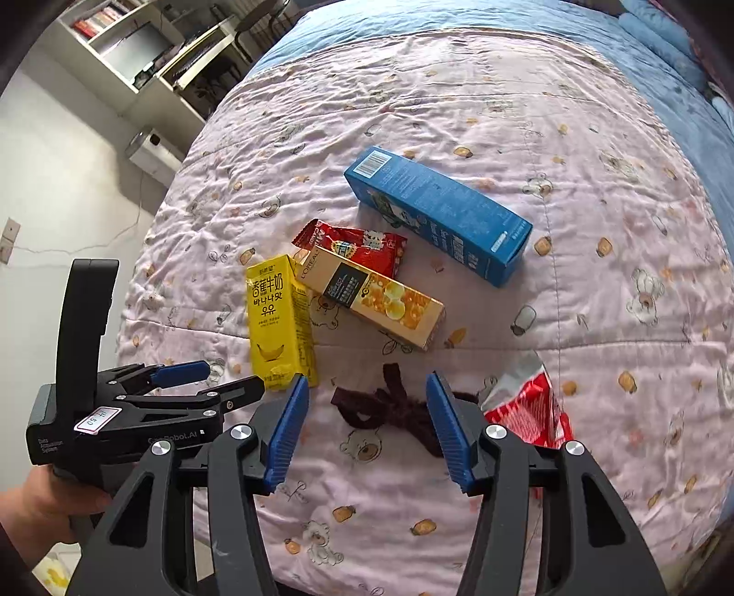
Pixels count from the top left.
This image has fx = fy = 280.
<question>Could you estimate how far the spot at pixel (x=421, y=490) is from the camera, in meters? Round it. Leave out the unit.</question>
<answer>0.19</answer>
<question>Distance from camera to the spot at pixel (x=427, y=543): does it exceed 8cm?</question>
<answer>Yes.</answer>
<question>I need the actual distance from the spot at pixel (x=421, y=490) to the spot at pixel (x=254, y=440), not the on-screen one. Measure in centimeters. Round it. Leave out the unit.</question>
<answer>18</answer>
